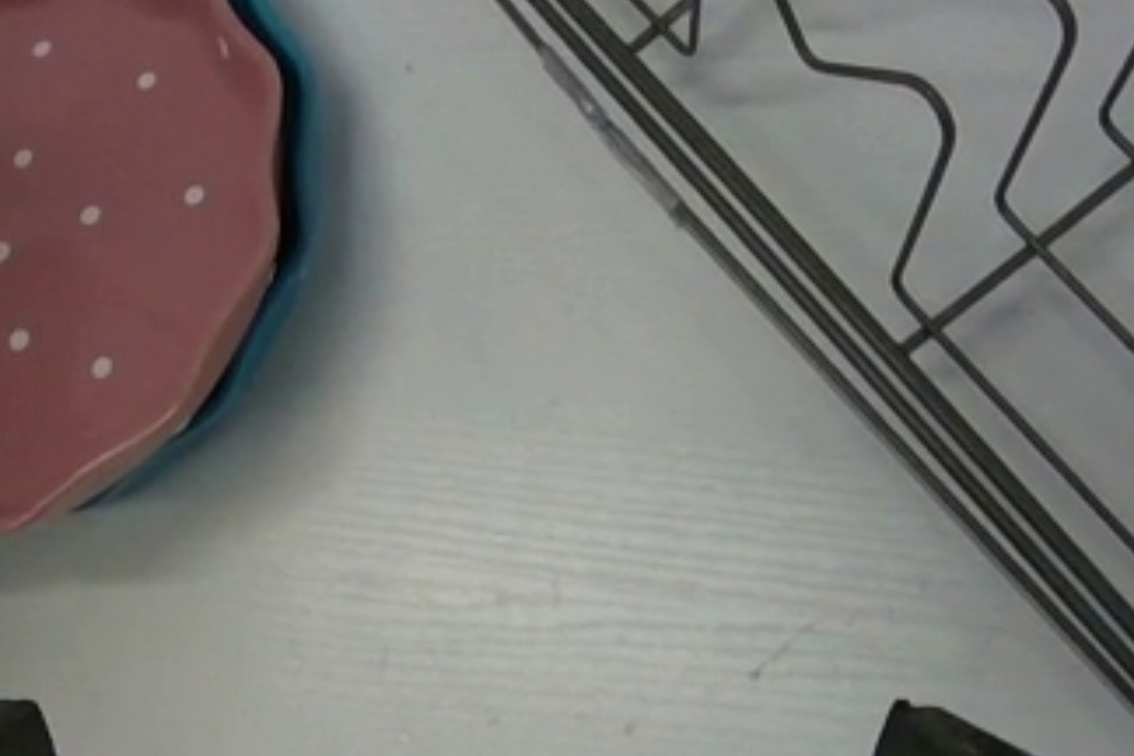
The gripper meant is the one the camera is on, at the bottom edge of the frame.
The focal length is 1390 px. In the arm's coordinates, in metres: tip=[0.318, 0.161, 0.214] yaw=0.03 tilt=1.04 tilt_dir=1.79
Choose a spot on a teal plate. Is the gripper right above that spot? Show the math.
Teal plate: pixel (299, 92)
Spot straight below the gripper: (731, 749)
Error right in the picture ≈ -0.110 m
Error up in the picture ≈ 0.185 m
Picture right, in the arm's axes = (cos(yaw), sin(yaw)) = (cos(0.03), sin(0.03)) = (1.000, 0.030)
Picture up, in the arm's axes = (-sin(yaw), cos(yaw)) = (-0.030, 1.000)
Move = error right × picture right + error up × picture up = -0.110 × (1.000, 0.030) + 0.185 × (-0.030, 1.000) = (-0.116, 0.182) m
New position = tip + move = (0.318, 0.161) + (-0.116, 0.182) = (0.202, 0.343) m
Length of the move = √((-0.116)² + 0.182²) = 0.216 m
Lined up (within 0.02 m)? 0.216 ≥ 0.02, so no
